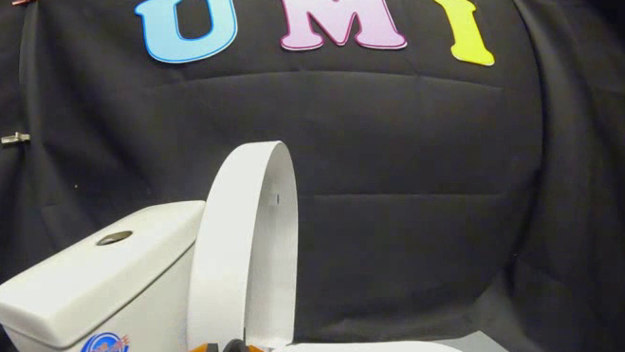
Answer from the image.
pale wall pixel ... not in the image
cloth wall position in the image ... (x=374, y=156)
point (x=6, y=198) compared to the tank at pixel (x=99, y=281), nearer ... tank at pixel (x=99, y=281)
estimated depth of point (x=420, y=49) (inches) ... 30.7
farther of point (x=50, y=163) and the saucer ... not in the image
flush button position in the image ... (x=115, y=237)
